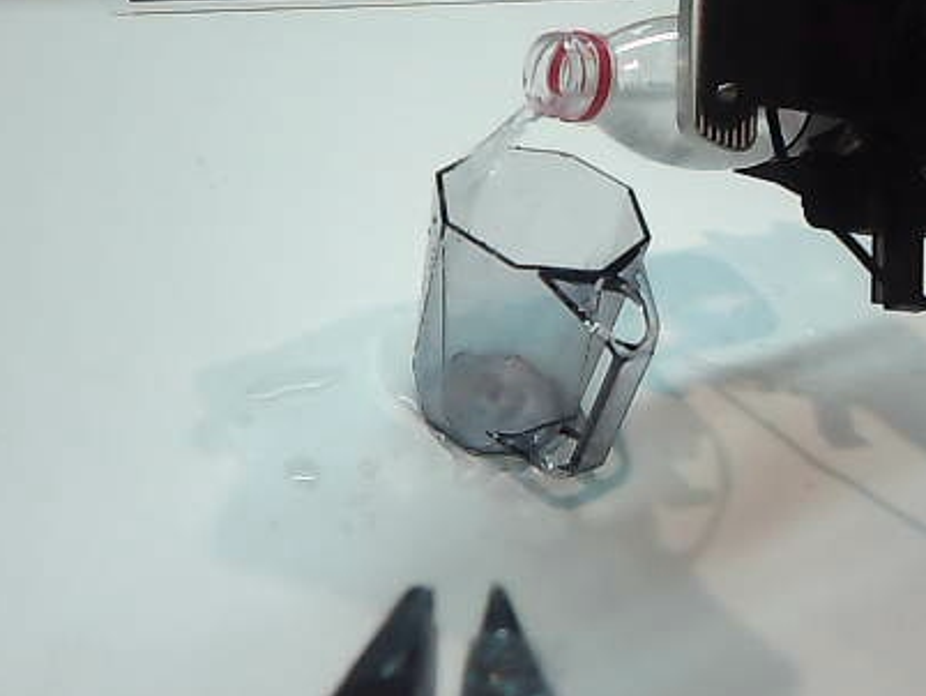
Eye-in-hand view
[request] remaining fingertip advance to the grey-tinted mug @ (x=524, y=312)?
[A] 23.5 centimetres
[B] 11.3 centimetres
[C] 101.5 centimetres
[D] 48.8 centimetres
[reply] A
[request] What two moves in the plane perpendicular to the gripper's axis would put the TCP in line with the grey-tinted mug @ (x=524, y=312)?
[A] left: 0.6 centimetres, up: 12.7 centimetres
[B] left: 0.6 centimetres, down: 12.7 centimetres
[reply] B
